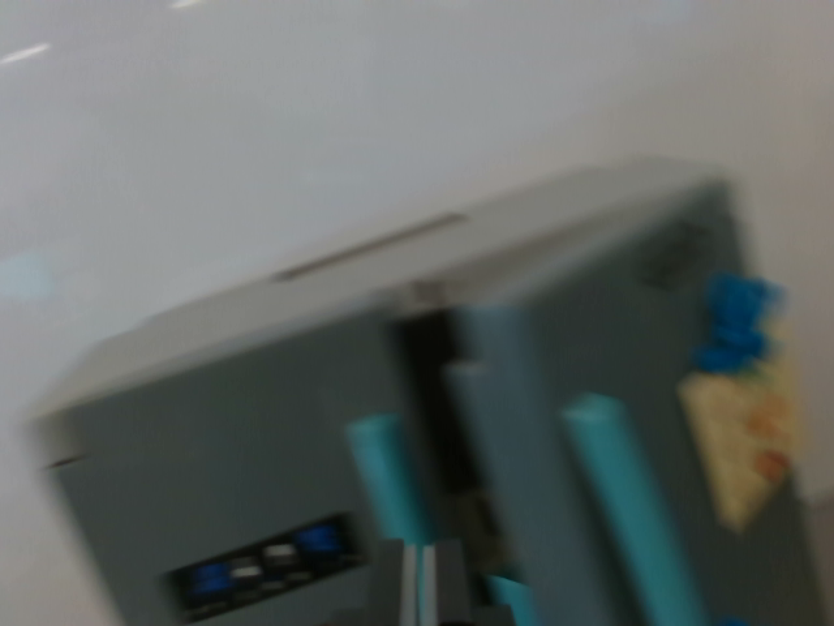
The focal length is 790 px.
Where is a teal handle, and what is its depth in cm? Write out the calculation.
Location: (632, 509)
Edge pixels: (609, 525), (666, 502)
Size in the image = √((666 - 609)² + (525 - 502)²) = 61 px
True size ≈ 2.5 cm
Depth = focal length × true size / size in the image = 790 × 2.5 / 61 = 32.4 cm
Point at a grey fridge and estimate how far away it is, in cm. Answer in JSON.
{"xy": [235, 444], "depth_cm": 36.2}
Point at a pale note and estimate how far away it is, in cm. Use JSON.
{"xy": [749, 437], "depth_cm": 39.0}
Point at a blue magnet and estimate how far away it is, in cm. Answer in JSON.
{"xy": [736, 320], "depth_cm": 38.2}
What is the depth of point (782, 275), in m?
0.659
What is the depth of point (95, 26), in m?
0.547
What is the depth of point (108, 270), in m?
0.580
